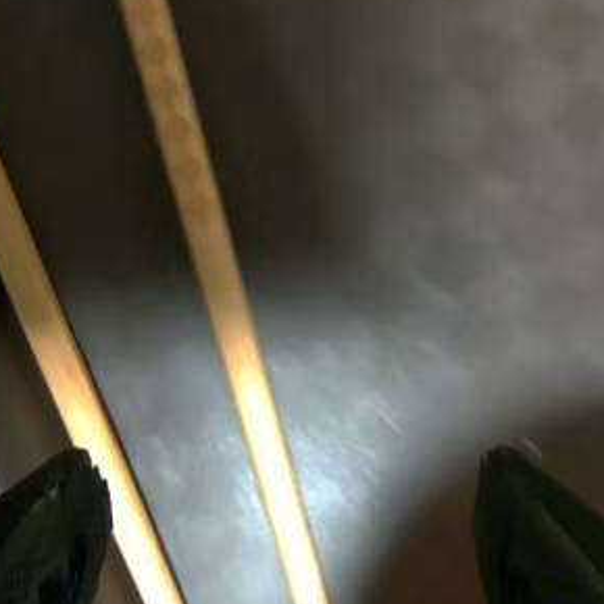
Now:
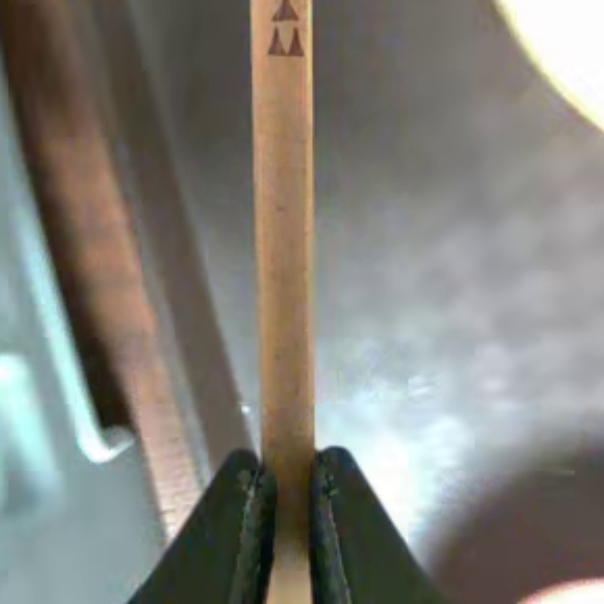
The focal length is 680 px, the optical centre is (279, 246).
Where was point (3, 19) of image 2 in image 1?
out of view
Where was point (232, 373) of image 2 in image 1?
[34, 368]
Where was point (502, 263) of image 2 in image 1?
[432, 163]
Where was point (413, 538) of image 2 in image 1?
[330, 564]
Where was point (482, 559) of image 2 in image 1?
[425, 577]
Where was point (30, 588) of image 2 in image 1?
out of view
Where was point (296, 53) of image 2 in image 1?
moved
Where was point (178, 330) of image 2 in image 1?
out of view
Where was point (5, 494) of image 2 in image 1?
out of view
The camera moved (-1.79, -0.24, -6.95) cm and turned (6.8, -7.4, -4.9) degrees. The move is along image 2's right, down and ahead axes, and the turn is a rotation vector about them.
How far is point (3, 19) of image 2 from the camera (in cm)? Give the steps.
Match in image 1: out of view, so can't triangulate
Estimated depth ≈ 19.7 cm
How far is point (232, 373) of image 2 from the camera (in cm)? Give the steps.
Match in image 1: (34, 368)
Lens distortion: small
Without the rotation = (34, 368) rotated by (-6.8, 7.4, 4.9) degrees = (112, 429)
Parallax in x = 112 − 232 = -120 px
Pixels from centre = 112 − 279 = -167 px
Depth = (focal length × move right − pixels from centre × move ahead) / parallax = (680 × (-1.79) − (-167) × (-6.95)) / (-120) = (-1217.2 − 1160.65) / (-120) = -2377.85 / (-120) = 19.8 cm
